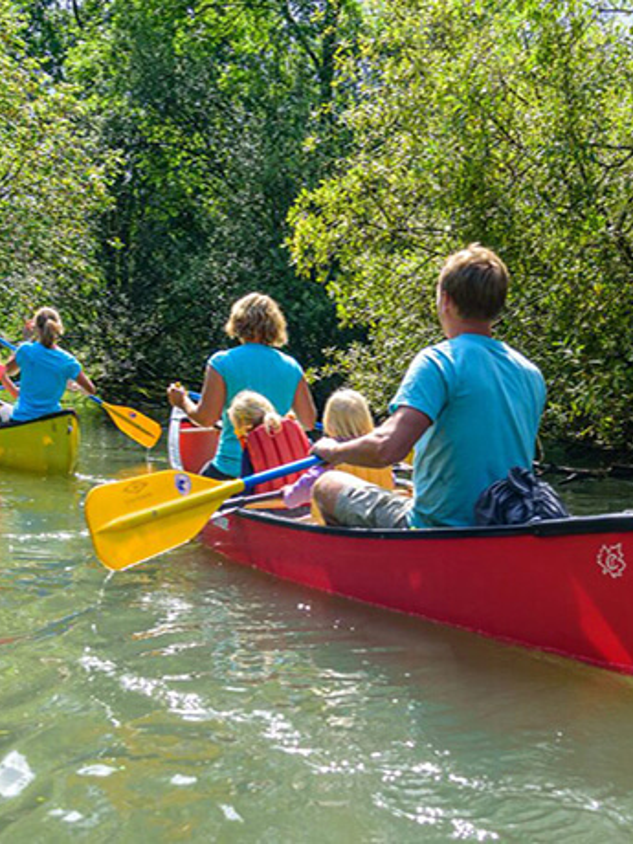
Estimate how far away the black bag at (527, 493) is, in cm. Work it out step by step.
Opposite edges: (474, 519), (565, 505)
Real size: about 36.8 cm
Size in the image = sqrt((565 - 474)^2 + (519 - 505)^2) = 92 px
Focal length: about 950 px
Distance from the camera = focal length * real size / size in the image = 950 * 36.8 / 92 = 380.0 cm
